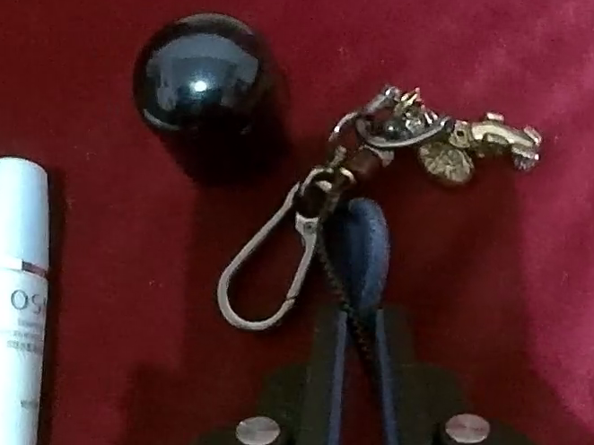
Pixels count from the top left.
The white bottle near (3, 295) lies, in relation to the dark round-topped bottle near (207, 77), on the left side of it in the image.
The dark round-topped bottle near (207, 77) is the target; the vertical direction the white bottle near (3, 295) needs to travel in the image is up.
